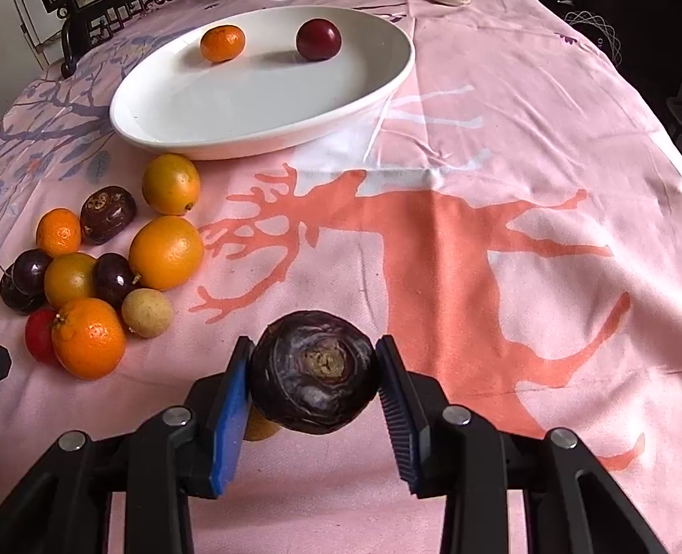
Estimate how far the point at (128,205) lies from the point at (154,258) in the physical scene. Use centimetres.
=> 7.4cm
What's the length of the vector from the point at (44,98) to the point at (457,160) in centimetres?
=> 58.9cm
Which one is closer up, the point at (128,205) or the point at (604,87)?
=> The point at (128,205)
